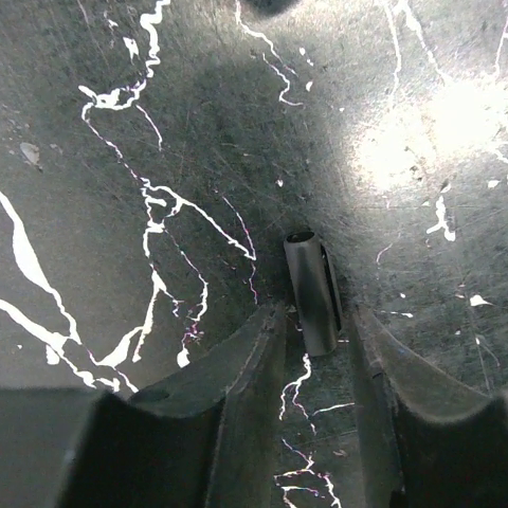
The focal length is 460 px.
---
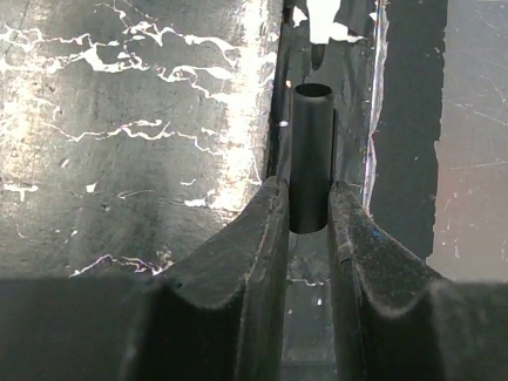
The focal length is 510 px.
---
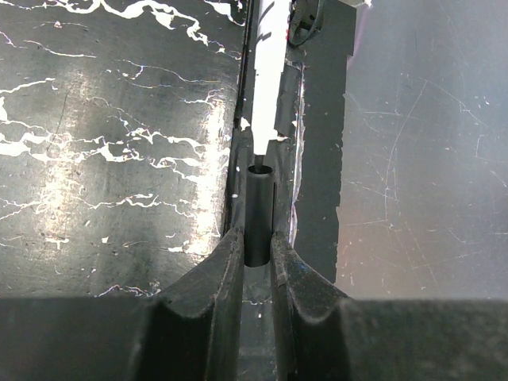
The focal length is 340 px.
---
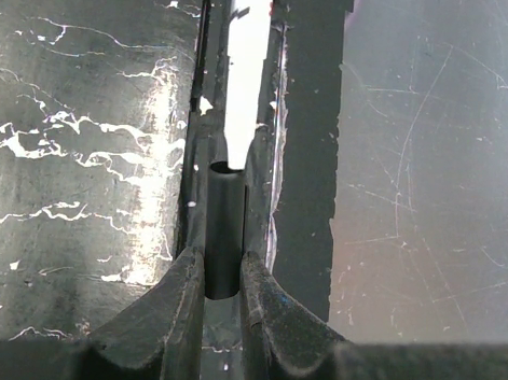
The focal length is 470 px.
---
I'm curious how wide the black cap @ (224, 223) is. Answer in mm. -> 11 millimeters wide.
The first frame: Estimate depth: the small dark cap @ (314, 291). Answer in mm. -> Estimated at 146 millimeters.
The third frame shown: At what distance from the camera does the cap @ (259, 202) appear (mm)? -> 133 millimeters.
